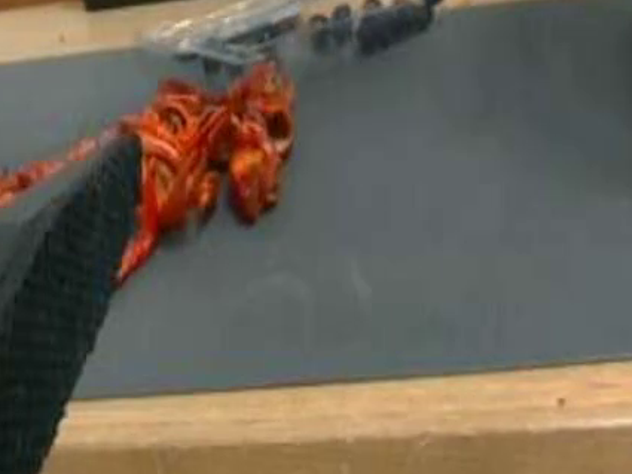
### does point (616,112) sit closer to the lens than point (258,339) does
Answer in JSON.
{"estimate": false}

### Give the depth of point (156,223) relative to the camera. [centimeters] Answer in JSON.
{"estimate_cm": 35.6}

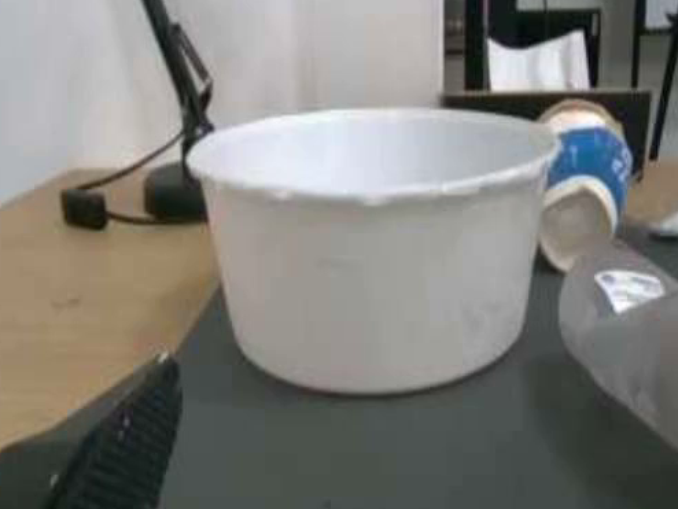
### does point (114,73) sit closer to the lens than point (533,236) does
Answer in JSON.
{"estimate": false}

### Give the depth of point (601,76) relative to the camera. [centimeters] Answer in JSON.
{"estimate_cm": 261.1}

